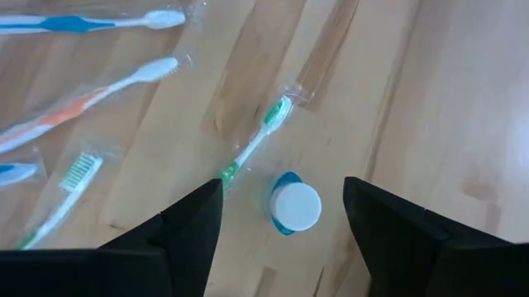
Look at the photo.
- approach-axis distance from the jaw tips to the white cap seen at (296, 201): 0.5 in.
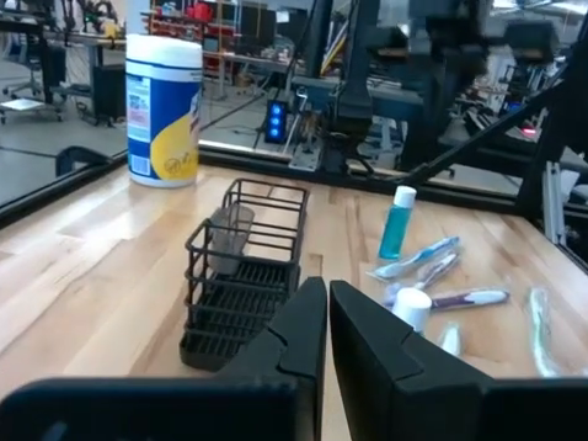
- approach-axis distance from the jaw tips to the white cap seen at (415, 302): 5.4 in.
